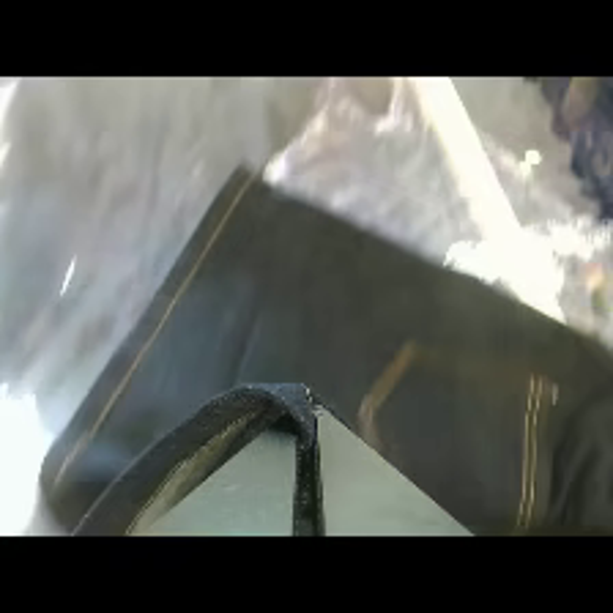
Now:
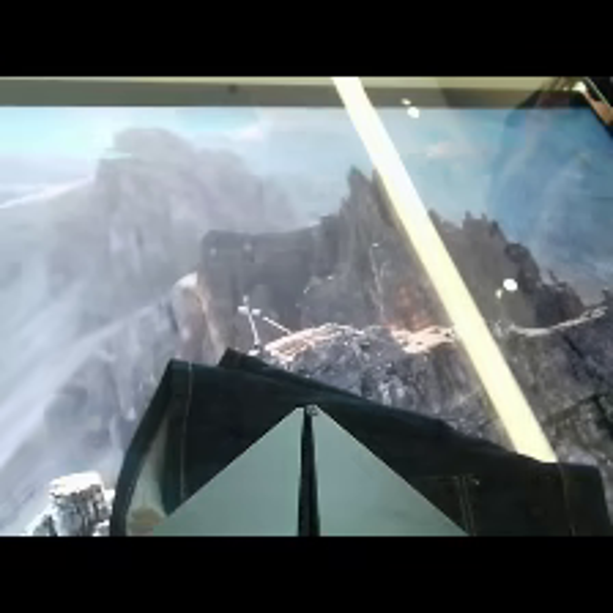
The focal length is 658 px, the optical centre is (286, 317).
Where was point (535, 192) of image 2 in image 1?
out of view
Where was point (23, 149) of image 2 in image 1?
out of view
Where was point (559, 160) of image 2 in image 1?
out of view
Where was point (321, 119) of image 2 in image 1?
out of view
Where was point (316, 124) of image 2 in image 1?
out of view
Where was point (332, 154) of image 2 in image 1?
out of view
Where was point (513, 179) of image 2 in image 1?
out of view
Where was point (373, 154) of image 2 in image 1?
out of view
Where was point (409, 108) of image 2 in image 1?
out of view
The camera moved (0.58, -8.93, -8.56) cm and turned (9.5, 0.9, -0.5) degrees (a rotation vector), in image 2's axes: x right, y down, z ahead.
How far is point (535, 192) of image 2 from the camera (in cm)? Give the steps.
Match in image 1: out of view, so can't triangulate
Depth ≈ 87.8 cm
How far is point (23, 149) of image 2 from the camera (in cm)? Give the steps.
Match in image 1: out of view, so can't triangulate
Depth ≈ 71.9 cm
